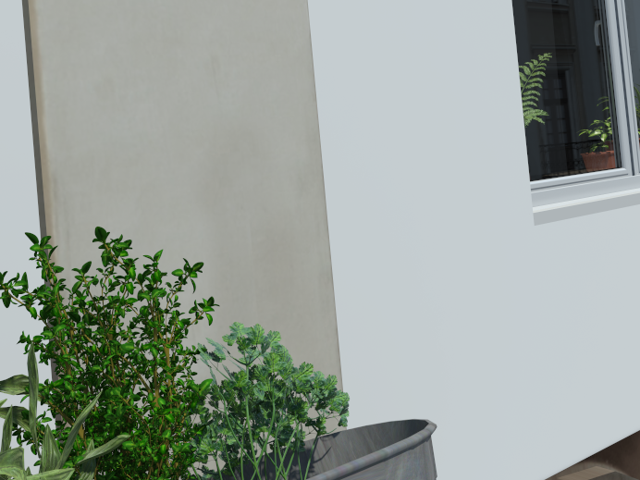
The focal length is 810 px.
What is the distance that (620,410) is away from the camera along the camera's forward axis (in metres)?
2.75

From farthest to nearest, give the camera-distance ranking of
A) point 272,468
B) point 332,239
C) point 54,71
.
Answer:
point 332,239
point 54,71
point 272,468

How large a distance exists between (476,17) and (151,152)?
1.17 metres

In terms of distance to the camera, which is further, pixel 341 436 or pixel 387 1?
pixel 387 1

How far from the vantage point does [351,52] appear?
2005mm

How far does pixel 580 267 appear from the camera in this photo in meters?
2.61

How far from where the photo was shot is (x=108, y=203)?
152cm

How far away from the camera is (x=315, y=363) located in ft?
6.04

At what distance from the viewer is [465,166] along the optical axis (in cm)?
227

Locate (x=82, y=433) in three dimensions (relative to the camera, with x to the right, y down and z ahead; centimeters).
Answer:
(-16, 13, 58)

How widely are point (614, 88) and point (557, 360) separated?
3.53 feet

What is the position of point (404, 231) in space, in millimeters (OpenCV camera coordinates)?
(219, -23, 2132)

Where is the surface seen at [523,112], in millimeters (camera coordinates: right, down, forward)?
(669, -417, 2651)

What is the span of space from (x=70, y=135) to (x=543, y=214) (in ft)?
5.02

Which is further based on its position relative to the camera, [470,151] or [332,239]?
[470,151]

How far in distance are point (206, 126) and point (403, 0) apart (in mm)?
768

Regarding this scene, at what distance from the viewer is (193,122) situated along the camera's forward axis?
1627 mm

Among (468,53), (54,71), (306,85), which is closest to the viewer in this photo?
(54,71)

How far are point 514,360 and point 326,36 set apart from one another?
3.60 feet

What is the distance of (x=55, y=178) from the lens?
146cm

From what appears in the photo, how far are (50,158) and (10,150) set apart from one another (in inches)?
4.0

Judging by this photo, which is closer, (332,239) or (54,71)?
(54,71)

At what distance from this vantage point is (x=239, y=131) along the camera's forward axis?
1696 millimetres
